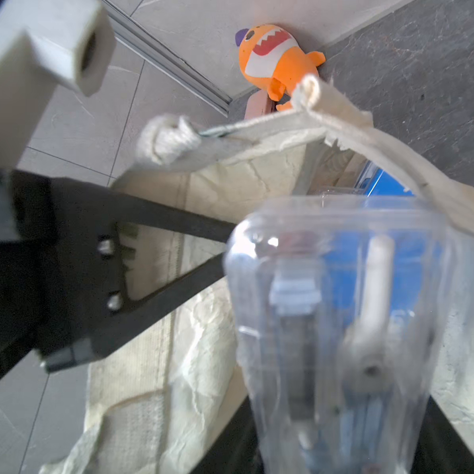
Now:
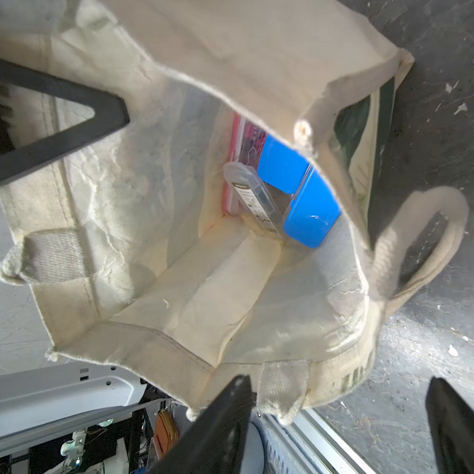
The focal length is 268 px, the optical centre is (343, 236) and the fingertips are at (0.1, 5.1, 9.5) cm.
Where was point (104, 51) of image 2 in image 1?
[234, 184]
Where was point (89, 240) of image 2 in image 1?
[172, 404]
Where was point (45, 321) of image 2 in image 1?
out of view
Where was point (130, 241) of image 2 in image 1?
[215, 396]
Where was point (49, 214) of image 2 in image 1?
[141, 375]
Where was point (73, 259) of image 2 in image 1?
[148, 437]
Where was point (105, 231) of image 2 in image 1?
[193, 388]
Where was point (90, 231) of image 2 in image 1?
[176, 391]
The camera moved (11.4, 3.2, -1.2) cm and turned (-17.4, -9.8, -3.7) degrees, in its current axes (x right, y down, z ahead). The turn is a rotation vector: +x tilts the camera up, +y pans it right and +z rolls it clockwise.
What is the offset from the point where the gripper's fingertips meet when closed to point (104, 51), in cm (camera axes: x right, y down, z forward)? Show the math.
Same point in image 1: (234, 184)
Lens distortion: small
With the camera's turn undone = (234, 184) rotated by (17.4, 9.8, 3.7) degrees = (282, 91)
Shift in x = 282 - 104 = 178 px
Pixels from centre = 282 - 343 = -61 px
Depth = (focal length * move right - pixels from centre * move ahead) / shift = (268 * 11.4 - (-61) * (-1.2)) / 178 = (3055.2 - 73.2) / 178 = 2982 / 178 = 16.8 cm
Right of the camera ≈ -15.0 cm
Down from the camera ≈ -10.8 cm
From the fingertips = (right, down, depth) - fingertips = (-15.0, -10.8, 16.8) - (0.1, 5.1, 9.5) = (-15.1, -15.9, 7.3) cm
Between the fingers? no
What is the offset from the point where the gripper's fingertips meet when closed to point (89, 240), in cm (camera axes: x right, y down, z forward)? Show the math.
Same point in image 1: (172, 404)
Lens distortion: small
With the camera's turn undone = (172, 404) rotated by (17.4, 9.8, 3.7) degrees = (240, 290)
Shift in x = 240 - 89 = 151 px
Pixels from centre = 240 - 343 = -103 px
Depth = (focal length * move right - pixels from centre * move ahead) / shift = (268 * 11.4 - (-103) * (-1.2)) / 151 = (3055.2 - 123.6) / 151 = 2931.6 / 151 = 19.4 cm
Right of the camera = (x - centre x) * depth / focal length = (89 - 343) * 19.4 / 268 = -18.4 cm
Down from the camera = (y - centre y) * depth / focal length = (240 - 236) * 19.4 / 268 = 0.3 cm
From the fingertips = (right, down, depth) - fingertips = (-18.4, 0.3, 19.4) - (0.1, 5.1, 9.5) = (-18.5, -4.8, 9.9) cm
Between the fingers? no
